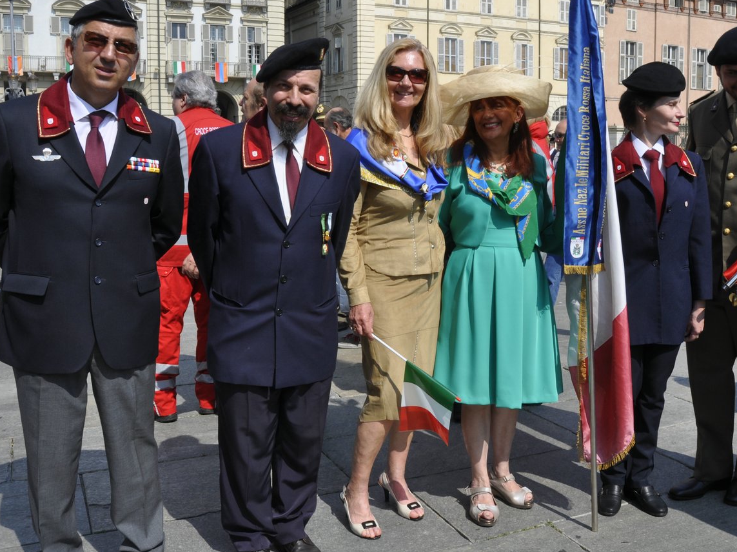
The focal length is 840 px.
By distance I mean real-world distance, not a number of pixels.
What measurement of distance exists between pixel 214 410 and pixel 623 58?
50021mm

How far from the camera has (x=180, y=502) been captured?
163 inches

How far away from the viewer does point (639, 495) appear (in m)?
3.95

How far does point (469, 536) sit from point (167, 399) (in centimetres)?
245

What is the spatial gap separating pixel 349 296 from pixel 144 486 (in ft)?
3.71

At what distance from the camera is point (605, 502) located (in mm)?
3932

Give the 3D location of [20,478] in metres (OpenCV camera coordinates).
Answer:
(-1.78, 1.04, 4.49)

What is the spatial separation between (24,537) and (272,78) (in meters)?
2.26

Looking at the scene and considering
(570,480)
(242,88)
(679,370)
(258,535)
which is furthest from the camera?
(242,88)

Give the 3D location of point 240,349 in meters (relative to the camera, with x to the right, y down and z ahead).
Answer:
(-0.50, 0.29, 3.36)

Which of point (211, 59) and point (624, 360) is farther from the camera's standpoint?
point (211, 59)

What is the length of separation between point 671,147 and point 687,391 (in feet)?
8.91

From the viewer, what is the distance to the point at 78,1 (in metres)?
45.2

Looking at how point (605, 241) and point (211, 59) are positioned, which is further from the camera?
point (211, 59)

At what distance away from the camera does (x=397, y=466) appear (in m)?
3.97

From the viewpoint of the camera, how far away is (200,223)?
3.43m

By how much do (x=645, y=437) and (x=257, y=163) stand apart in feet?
7.42

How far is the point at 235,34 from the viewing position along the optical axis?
1892 inches

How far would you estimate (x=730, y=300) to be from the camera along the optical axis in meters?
3.76

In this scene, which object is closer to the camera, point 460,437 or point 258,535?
point 258,535

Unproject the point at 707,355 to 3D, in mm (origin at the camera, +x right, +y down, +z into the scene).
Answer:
(1711, 405, 4147)

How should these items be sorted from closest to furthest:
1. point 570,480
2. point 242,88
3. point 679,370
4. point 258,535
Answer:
point 258,535 → point 570,480 → point 679,370 → point 242,88

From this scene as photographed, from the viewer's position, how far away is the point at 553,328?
401 cm
